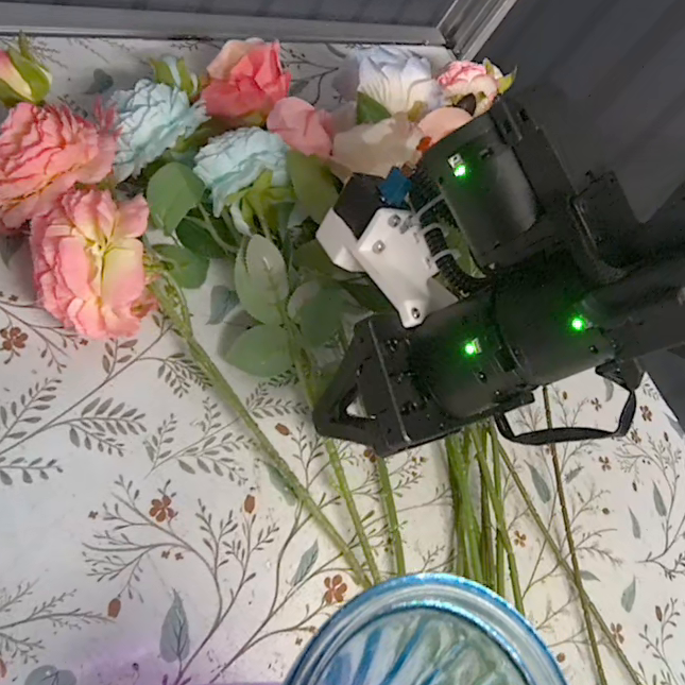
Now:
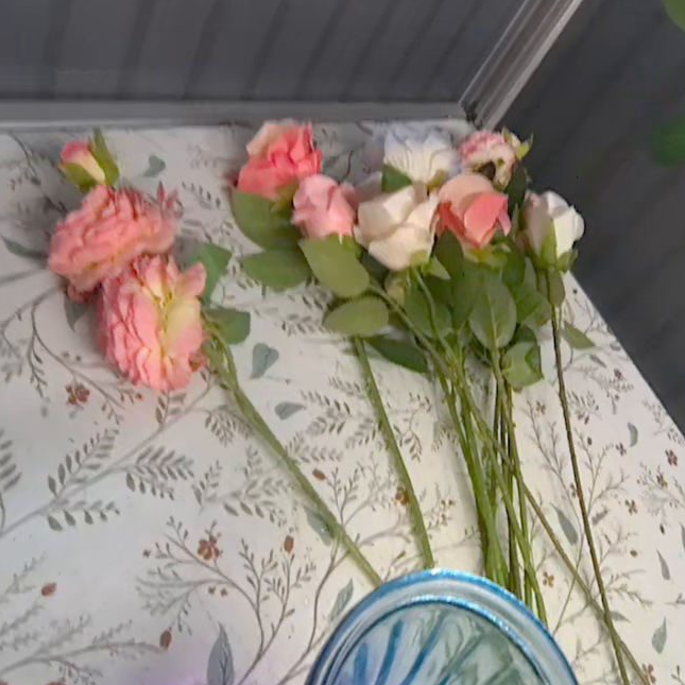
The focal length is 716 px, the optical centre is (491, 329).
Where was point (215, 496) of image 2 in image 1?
[169, 452]
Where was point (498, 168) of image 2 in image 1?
[479, 102]
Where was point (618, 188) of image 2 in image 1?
[605, 128]
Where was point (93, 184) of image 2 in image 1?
[18, 103]
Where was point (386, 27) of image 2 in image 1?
out of view
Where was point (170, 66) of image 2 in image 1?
out of view
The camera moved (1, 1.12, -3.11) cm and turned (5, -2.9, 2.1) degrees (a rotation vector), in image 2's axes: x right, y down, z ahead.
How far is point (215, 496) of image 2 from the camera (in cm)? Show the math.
Match in image 1: (169, 452)
Lens distortion: small, but non-square pixels can throw off triangulation
Estimated depth ≈ 43.2 cm
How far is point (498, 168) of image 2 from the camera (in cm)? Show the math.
Match in image 1: (479, 102)
Lens distortion: small, but non-square pixels can throw off triangulation
Estimated depth ≈ 73.6 cm
